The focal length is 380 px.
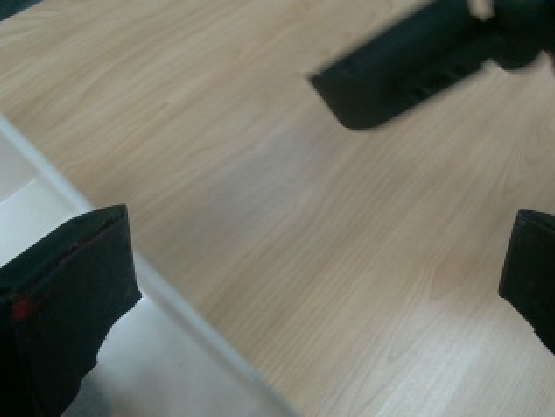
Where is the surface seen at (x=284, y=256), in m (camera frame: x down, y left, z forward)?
(0.037, -0.005, 0.295)

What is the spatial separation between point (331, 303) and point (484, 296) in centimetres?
12.2

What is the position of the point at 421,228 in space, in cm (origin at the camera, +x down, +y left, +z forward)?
(1.7, -12.0, 31.5)

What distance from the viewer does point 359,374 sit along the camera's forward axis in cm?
26.2

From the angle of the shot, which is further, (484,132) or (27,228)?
(484,132)

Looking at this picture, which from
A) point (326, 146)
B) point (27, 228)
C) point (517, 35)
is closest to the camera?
point (517, 35)

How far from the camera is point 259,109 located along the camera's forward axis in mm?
357

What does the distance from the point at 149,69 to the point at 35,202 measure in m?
0.162

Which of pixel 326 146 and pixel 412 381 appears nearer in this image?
pixel 412 381

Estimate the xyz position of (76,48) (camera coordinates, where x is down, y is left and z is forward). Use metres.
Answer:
(-0.157, 0.198, 0.373)

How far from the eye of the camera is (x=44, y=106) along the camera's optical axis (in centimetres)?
34.0

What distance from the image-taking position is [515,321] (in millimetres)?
287

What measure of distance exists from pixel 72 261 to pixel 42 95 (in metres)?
0.348

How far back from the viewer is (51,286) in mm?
62

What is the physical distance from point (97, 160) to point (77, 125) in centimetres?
4.3

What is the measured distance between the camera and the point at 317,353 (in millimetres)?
266

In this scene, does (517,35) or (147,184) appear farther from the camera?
(147,184)

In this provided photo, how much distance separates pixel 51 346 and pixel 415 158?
0.334 m

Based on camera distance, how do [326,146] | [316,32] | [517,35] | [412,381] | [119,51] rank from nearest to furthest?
[517,35]
[412,381]
[326,146]
[119,51]
[316,32]

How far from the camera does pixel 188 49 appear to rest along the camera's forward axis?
1.256 feet

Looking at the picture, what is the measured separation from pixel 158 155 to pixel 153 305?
12.9 cm

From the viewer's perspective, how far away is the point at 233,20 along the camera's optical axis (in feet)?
1.336

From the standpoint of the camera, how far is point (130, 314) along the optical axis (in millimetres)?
264
